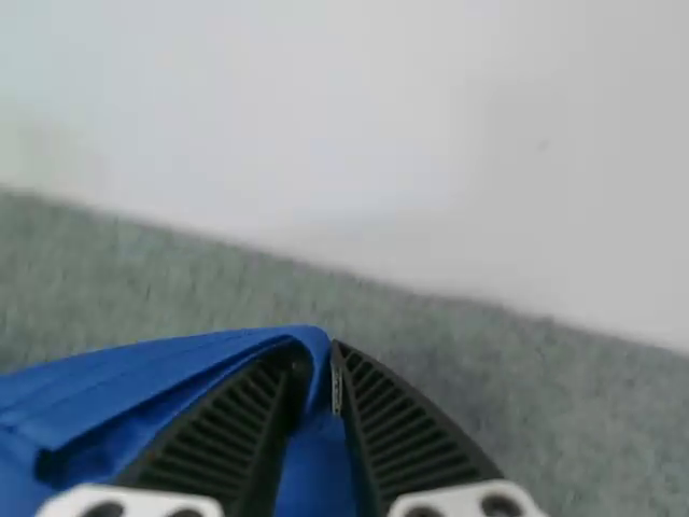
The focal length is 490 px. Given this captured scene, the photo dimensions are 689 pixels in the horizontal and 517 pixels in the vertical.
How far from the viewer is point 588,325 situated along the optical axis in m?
0.32

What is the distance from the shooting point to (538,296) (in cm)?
32.8

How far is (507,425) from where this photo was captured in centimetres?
27.6

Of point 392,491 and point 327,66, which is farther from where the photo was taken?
point 327,66

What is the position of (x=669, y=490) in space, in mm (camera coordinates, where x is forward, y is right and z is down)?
(270, 184, 132)

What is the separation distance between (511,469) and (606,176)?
0.541 feet

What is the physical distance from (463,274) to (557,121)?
11.8 centimetres

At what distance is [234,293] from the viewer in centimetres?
29.8

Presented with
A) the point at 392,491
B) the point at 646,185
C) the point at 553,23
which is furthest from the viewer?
the point at 646,185

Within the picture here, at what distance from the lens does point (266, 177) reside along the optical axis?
1.020 ft

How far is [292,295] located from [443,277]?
102mm

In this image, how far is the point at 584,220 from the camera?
0.949ft

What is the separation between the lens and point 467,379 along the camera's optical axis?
0.944 ft

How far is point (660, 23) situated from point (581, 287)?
0.17m

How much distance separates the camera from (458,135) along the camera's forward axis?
0.27 meters

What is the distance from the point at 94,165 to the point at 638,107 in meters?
0.31

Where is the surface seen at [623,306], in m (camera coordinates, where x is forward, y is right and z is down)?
(0.331, 0.192, 0.035)

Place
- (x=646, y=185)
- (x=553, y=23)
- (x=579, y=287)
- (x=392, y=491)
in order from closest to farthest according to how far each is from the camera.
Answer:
(x=392, y=491)
(x=553, y=23)
(x=646, y=185)
(x=579, y=287)

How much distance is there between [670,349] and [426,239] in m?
0.18

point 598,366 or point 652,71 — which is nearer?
point 652,71

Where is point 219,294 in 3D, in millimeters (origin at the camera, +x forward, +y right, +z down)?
(296, -73, 25)

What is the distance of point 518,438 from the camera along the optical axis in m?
0.27
